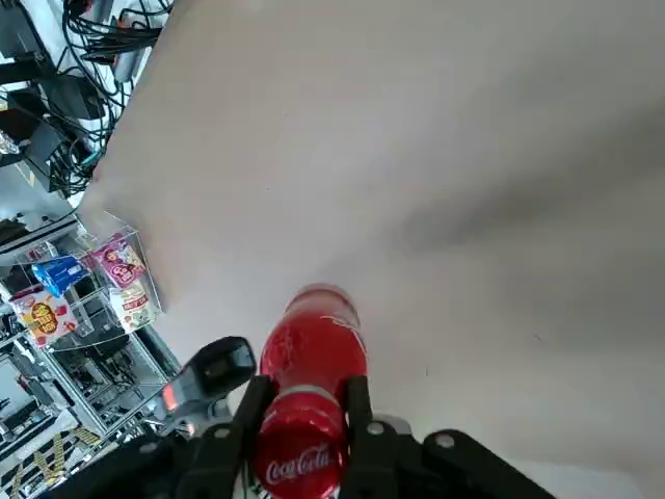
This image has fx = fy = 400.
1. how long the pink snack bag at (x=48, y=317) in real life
15.4 centimeters
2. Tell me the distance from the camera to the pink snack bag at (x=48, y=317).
112.1 centimeters
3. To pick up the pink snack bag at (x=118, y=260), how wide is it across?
9.0 centimeters
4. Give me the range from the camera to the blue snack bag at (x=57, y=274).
101.1 centimeters
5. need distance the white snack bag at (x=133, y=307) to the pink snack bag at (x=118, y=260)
16.2 centimeters
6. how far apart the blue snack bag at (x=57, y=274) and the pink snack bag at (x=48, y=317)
19.6 centimeters
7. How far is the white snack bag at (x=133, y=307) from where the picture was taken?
118.1 centimeters
